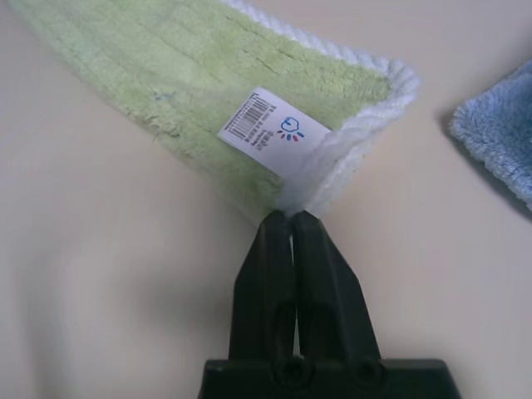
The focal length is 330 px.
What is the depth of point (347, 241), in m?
0.146
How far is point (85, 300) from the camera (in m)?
0.154
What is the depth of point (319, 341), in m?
0.081
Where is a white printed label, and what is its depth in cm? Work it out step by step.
Location: (270, 130)
Edge pixels: (256, 161), (291, 105)
Size in the image = sqrt((291 - 256)^2 + (161 - 105)^2) = 66 px
Physical size ≈ 3.2 cm
Depth = focal length * physical size / size in the image = 330 * 3.2 / 66 = 16.0 cm
